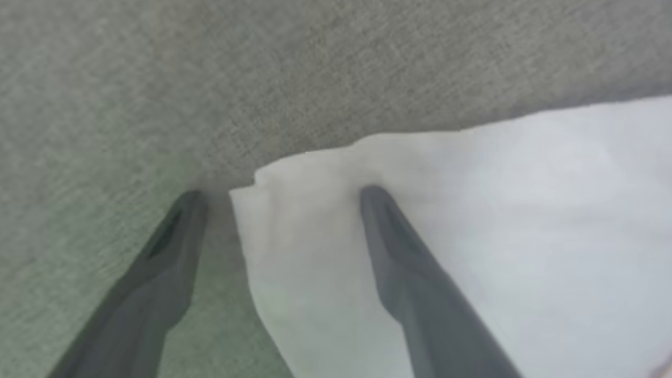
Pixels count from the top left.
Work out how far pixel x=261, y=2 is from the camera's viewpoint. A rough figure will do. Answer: 9 cm.
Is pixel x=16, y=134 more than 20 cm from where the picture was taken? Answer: No.
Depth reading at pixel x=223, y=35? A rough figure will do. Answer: Around 9 cm.
